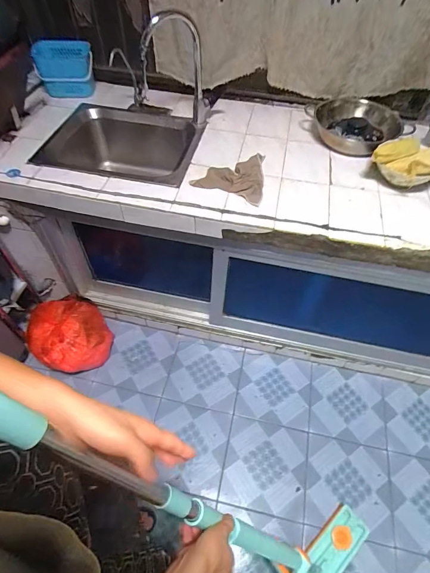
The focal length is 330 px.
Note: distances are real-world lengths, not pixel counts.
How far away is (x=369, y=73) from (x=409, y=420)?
1289 mm

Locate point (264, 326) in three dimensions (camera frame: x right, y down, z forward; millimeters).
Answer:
(202, 164, 1351)

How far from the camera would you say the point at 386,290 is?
104.0 centimetres

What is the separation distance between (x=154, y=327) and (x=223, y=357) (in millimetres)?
343

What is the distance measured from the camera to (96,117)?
123.4cm

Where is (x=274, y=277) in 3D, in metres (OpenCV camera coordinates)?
(0.200, -0.031, 1.112)

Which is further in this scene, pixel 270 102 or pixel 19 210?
pixel 270 102

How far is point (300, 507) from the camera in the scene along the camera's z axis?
112.5 cm

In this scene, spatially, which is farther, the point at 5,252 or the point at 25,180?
the point at 5,252

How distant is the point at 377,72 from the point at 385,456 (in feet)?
4.479

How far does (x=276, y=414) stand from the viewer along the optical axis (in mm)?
1315

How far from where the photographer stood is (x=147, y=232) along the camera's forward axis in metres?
1.033

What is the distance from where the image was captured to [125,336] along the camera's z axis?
4.875 ft

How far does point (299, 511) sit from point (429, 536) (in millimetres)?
420

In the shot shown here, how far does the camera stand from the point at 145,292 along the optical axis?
4.689 feet

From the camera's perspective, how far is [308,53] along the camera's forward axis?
1.124 m

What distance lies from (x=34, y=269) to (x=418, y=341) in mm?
1504

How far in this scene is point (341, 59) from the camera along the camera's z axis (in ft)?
3.700

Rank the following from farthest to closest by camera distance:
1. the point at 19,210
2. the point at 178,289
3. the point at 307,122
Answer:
1. the point at 178,289
2. the point at 307,122
3. the point at 19,210

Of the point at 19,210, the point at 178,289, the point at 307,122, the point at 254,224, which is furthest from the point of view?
the point at 178,289

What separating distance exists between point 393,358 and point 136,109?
4.476 ft

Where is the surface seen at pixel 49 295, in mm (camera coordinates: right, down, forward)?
(-720, 40, 1442)
